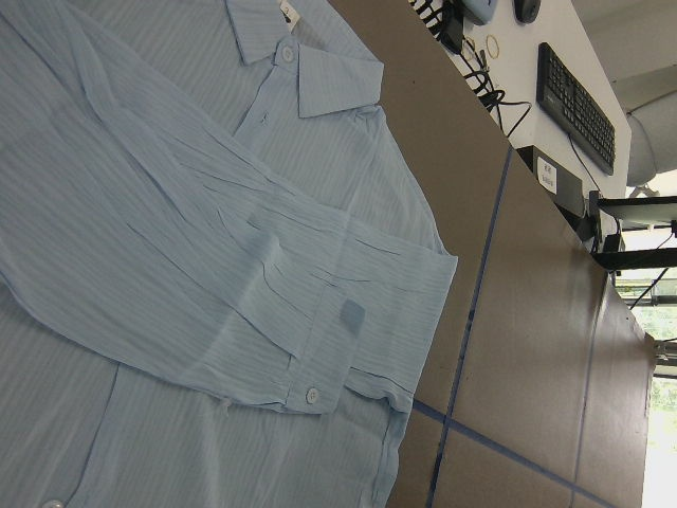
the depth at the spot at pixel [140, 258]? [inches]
~12.7 inches
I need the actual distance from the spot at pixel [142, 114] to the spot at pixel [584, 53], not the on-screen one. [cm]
~131.2 centimeters
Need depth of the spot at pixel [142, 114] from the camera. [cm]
~32.9 centimeters
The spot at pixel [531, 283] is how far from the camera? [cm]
~74.2 centimeters
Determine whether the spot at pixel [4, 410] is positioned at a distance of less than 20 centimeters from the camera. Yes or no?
no
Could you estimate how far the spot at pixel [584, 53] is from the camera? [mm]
~1291 millimeters
